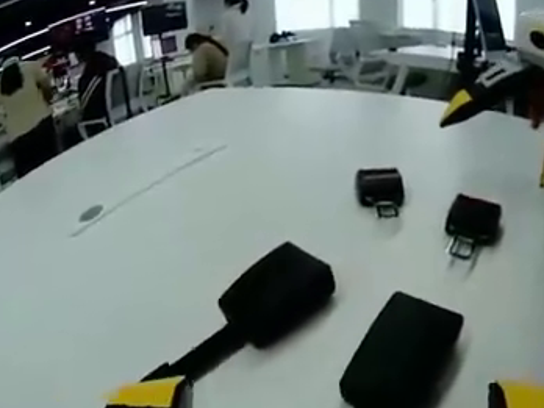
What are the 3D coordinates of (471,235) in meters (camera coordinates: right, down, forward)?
(0.172, 0.026, 0.248)

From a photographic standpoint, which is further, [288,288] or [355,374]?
[288,288]

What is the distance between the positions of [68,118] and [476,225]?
2749mm

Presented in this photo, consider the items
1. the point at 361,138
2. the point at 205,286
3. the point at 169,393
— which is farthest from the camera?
the point at 361,138

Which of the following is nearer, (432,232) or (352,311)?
(352,311)

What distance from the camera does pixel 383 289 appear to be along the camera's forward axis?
0.770 feet

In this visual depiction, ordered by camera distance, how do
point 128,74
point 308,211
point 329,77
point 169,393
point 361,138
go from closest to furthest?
1. point 169,393
2. point 308,211
3. point 361,138
4. point 128,74
5. point 329,77

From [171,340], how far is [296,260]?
11.4 cm

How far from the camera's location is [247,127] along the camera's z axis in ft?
2.072

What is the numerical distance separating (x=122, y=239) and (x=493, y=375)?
38.0 centimetres

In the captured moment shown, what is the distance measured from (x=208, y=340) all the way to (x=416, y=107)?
61.7cm

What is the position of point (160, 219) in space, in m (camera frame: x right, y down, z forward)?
(-0.135, 0.017, 0.380)

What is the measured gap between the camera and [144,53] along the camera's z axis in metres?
5.221

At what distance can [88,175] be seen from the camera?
57.6 cm

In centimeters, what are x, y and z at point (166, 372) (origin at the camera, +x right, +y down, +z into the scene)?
(-7.6, 11.0, 19.4)

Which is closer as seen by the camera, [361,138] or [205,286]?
[205,286]

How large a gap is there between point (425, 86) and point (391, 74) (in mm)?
254

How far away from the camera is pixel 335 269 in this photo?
0.864 feet

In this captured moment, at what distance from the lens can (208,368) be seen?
0.202 m

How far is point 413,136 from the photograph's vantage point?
48.6 cm

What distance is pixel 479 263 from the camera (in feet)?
0.772

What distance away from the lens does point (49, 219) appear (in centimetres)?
45.0

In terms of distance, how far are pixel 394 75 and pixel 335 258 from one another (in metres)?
2.082
